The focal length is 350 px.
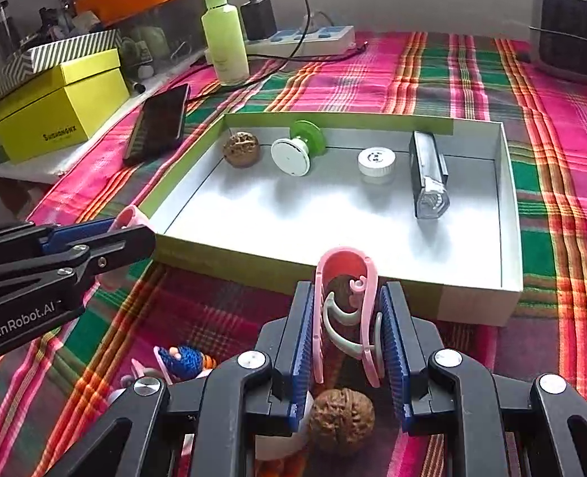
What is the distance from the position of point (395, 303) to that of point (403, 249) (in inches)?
4.19

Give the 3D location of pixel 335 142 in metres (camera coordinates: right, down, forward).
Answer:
(0.034, -0.080, 0.279)

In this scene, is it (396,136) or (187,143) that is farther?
(187,143)

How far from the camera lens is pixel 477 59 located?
1.215ft

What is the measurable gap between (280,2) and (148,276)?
613mm

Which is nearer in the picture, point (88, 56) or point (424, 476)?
point (424, 476)

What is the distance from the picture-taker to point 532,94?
29.0 cm

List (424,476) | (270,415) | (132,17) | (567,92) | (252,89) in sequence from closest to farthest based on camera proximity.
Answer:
(270,415), (424,476), (567,92), (252,89), (132,17)

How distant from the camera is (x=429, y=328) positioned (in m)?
0.09

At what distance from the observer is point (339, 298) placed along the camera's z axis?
12.2cm

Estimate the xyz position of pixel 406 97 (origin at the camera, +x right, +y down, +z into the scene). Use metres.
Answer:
(0.115, -0.146, 0.324)

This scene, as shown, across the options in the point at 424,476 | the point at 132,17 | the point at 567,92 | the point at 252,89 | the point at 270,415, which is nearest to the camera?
the point at 270,415

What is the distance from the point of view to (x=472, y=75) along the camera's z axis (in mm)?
339

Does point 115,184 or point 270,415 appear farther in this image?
point 115,184

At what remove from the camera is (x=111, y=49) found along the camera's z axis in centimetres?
47.6

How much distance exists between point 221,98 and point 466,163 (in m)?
0.32

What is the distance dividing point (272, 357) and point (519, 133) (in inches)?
11.36

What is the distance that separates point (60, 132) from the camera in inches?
17.72

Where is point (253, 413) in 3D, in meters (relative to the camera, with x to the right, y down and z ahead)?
(-0.010, 0.039, 0.071)

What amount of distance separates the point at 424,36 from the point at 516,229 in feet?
1.48

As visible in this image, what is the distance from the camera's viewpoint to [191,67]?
0.57 m

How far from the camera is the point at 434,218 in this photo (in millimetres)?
211

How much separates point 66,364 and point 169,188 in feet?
0.52
